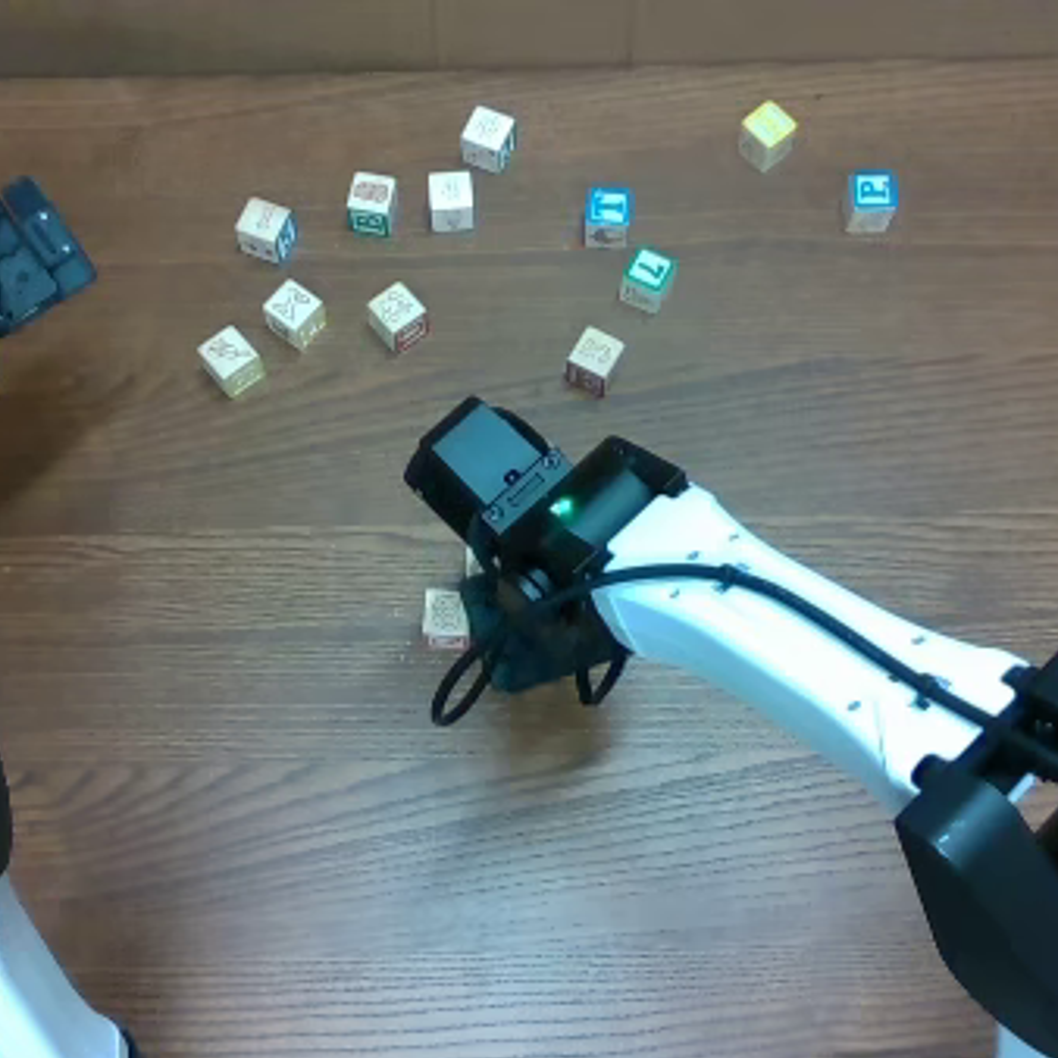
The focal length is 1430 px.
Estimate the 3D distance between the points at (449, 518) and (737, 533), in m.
0.180
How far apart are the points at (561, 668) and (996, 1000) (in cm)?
32.3
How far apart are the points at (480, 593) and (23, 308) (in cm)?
29.9
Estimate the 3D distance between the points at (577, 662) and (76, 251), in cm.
36.6
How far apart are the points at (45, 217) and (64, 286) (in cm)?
3.9
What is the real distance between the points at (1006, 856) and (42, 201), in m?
0.630
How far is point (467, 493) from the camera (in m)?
0.686
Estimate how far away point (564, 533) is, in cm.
60.4
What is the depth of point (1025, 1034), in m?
0.512
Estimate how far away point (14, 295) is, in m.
0.791
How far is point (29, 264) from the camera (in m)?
0.790
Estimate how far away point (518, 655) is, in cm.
78.1
